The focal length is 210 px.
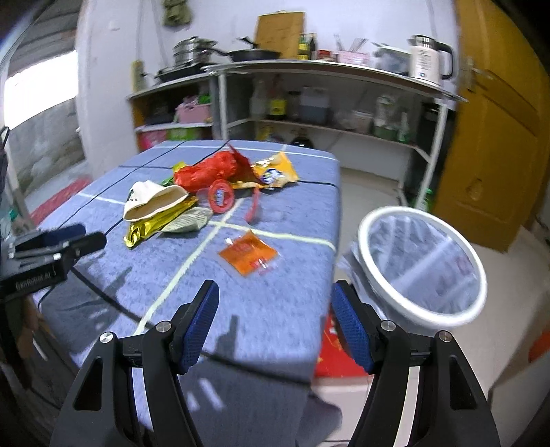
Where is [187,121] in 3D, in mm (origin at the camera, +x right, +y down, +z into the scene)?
(-464, -588, 960)

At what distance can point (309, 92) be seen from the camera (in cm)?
95.5

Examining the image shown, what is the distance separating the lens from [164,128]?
1025 mm

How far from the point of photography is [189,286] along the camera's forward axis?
0.614ft

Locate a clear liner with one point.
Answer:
(421, 264)

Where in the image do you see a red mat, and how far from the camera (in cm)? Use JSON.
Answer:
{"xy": [339, 350], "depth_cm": 39.2}

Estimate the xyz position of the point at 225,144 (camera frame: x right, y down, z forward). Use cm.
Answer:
(-13.5, -24.2, 54.8)

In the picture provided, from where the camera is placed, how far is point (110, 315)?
147mm

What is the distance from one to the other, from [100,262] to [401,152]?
143.8 centimetres

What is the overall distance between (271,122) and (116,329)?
1.302m

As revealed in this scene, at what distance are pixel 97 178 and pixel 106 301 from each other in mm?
1380

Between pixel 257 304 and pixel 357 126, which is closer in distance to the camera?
pixel 257 304

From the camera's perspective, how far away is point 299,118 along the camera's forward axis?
1.080m

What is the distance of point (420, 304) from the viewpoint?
13.04 inches

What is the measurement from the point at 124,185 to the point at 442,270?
0.666 metres

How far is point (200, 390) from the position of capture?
0.112m

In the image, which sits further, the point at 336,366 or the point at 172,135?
the point at 172,135

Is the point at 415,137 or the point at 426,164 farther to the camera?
the point at 415,137

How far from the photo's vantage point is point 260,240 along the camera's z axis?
0.227 metres
